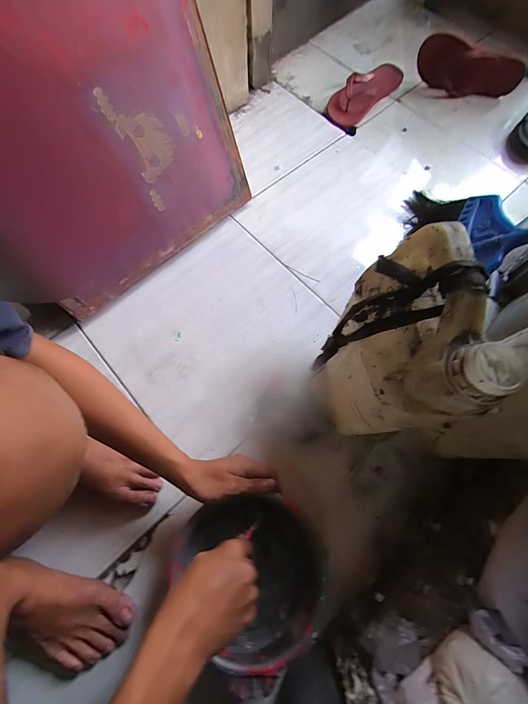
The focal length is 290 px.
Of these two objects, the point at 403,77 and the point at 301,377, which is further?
the point at 403,77

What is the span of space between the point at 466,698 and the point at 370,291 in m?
0.40

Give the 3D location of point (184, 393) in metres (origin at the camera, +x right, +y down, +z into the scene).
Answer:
(-0.146, 0.077, 0.533)

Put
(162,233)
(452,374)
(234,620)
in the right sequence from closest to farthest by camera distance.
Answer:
(452,374) → (234,620) → (162,233)

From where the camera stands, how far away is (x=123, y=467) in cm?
46.9

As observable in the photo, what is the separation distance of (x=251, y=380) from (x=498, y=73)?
39.39 inches

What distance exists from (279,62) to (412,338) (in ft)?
3.23

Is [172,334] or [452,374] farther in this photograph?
[172,334]

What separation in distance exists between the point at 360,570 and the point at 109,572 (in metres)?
0.38

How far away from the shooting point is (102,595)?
417 mm

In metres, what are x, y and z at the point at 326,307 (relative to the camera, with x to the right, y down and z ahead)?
(0.126, -0.090, 0.589)

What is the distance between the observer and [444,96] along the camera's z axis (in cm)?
79.0

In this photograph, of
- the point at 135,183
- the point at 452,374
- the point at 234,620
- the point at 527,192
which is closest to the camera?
the point at 452,374

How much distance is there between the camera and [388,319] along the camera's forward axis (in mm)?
285

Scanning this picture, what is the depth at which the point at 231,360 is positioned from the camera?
1.834 ft

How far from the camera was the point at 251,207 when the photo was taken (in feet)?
2.22

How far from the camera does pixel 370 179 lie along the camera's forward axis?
0.70 m

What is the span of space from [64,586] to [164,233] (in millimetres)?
595

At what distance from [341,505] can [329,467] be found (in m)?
0.06

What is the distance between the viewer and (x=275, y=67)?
82.7 centimetres

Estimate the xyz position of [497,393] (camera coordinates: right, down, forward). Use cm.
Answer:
(17.0, 3.1, 21.3)

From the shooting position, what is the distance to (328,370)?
457 millimetres

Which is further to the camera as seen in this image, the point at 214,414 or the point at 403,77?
the point at 403,77
